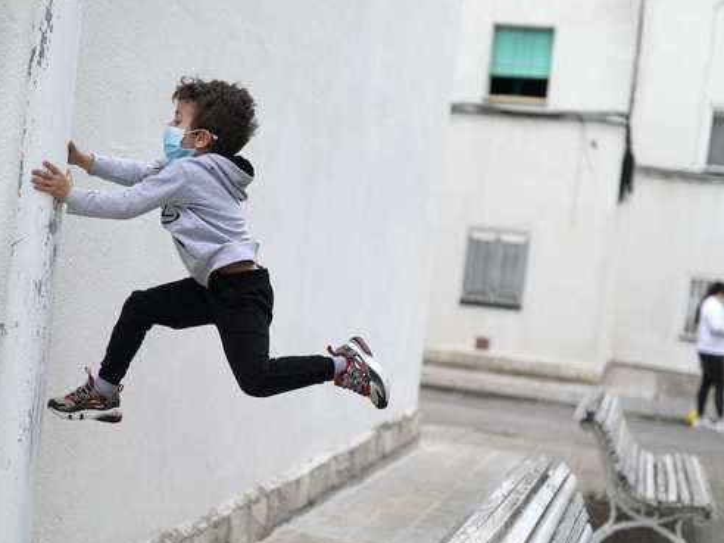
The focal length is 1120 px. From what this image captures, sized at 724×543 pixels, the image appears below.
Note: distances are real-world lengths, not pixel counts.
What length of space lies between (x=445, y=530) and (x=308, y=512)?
0.84 meters

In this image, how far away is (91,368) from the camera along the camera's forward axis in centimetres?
418

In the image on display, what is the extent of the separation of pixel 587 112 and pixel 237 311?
14.7 metres

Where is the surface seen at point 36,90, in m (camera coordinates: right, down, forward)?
(-0.97, -0.54, 3.35)

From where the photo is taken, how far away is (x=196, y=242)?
3.49 m

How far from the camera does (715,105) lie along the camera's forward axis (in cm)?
2076

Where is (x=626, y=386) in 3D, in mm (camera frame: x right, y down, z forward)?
(4164, 1810, 17656)

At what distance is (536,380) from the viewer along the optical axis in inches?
680

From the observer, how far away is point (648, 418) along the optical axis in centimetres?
1429

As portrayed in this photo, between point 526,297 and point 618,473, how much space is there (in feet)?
37.8

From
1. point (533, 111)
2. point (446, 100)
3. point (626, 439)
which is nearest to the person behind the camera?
point (626, 439)

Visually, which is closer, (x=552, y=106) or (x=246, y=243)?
(x=246, y=243)

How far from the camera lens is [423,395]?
49.0 feet

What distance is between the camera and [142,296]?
364 centimetres

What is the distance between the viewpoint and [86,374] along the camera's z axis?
4.16 meters

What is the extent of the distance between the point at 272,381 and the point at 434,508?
401 centimetres

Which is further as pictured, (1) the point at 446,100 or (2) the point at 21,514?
(1) the point at 446,100

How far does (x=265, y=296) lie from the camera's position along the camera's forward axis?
3.63m

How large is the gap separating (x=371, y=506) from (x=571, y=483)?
3.07 metres

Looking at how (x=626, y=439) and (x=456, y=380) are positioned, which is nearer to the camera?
(x=626, y=439)

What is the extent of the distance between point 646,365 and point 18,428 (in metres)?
18.8

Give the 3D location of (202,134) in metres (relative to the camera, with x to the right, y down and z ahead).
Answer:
(-0.49, -0.42, 3.48)

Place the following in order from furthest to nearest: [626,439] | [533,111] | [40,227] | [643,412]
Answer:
[533,111]
[643,412]
[626,439]
[40,227]
